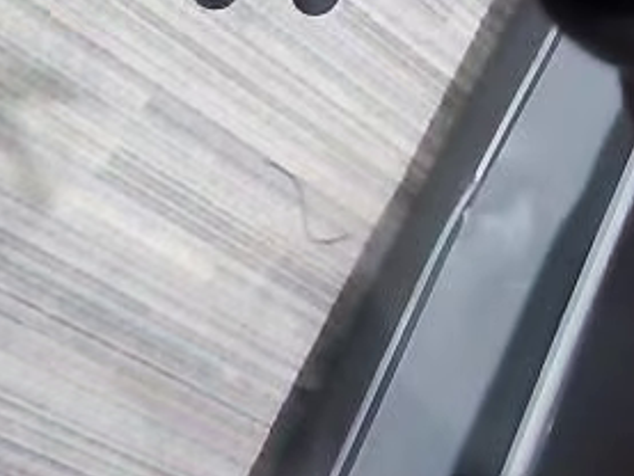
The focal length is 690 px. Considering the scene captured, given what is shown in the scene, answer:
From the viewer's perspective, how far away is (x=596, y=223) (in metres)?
0.612

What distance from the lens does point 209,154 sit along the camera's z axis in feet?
1.930

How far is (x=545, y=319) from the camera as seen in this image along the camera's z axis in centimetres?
60.1

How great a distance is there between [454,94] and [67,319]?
0.411m

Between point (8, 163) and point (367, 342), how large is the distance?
324mm

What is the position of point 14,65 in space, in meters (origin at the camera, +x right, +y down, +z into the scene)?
(-0.237, -0.136, 0.523)

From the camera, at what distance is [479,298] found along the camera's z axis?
57.2 centimetres

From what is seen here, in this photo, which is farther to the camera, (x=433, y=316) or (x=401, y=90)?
(x=401, y=90)

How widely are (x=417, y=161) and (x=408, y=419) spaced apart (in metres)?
0.243

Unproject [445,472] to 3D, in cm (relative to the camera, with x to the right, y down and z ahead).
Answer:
(10.0, 18.2, 57.5)

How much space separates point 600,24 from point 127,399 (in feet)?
1.874

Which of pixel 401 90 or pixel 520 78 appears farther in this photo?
pixel 401 90

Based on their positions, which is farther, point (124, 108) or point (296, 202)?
point (296, 202)

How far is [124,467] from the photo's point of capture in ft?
1.949

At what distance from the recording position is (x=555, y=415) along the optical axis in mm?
615

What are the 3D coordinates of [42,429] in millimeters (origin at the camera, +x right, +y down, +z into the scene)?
(-219, 150, 565)

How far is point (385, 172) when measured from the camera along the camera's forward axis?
656 mm

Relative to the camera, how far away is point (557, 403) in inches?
24.18

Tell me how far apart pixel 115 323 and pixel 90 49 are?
22.6 cm

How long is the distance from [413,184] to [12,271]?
36.3 centimetres

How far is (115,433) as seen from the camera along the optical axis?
587 millimetres
